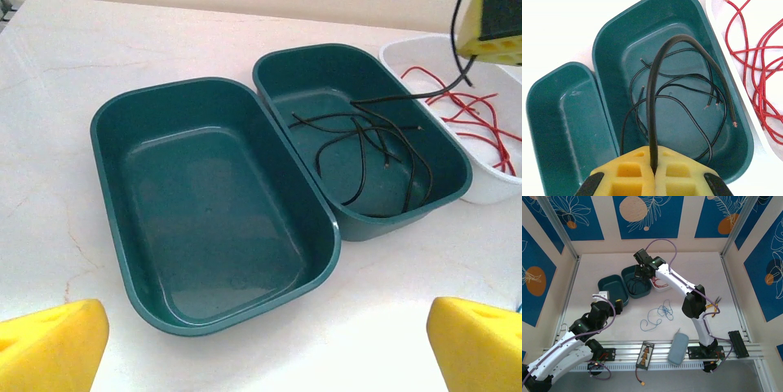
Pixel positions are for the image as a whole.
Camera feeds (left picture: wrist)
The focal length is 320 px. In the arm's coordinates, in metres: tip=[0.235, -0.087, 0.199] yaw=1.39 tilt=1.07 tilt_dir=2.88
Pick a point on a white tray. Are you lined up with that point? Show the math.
White tray: at (489, 192)
Spot straight below the gripper: (234, 379)
Offset right in the image: about 0.258 m
Offset up in the image: about 0.169 m
Image right, in the arm's axes = (cos(yaw), sin(yaw)) = (cos(1.39), sin(1.39)) = (0.180, 0.984)
Image up, in the arm's axes = (-sin(yaw), cos(yaw)) = (-0.984, 0.180)
Move = offset right * image right + offset up * image up = 0.258 * (0.180, 0.984) + 0.169 * (-0.984, 0.180) = (-0.120, 0.284) m
Target = tip + move = (0.235, -0.087) + (-0.120, 0.284) = (0.115, 0.197) m
Length of the move = sqrt((-0.120)^2 + 0.284^2) = 0.308 m
Lined up (within 0.02 m)? 0.308 >= 0.02, so no
